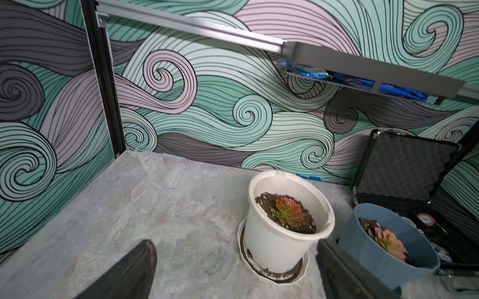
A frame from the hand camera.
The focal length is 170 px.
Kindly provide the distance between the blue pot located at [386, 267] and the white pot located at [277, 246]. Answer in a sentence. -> My estimate is 19.8 centimetres.
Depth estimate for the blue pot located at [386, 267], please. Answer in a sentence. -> That's 29.6 centimetres.
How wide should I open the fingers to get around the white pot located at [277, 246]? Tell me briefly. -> Somewhere near 19.2 centimetres.
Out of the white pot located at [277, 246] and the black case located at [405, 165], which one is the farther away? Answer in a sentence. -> My answer is the black case.
